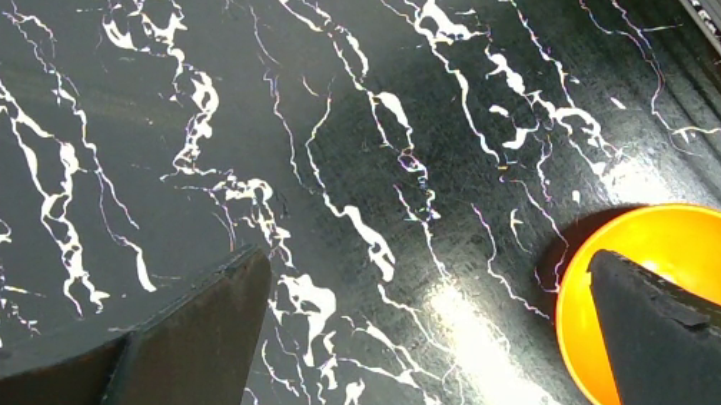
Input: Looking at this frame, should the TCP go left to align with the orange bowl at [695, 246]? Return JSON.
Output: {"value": false}
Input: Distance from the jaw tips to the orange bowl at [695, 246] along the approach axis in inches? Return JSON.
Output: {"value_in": 3.4}
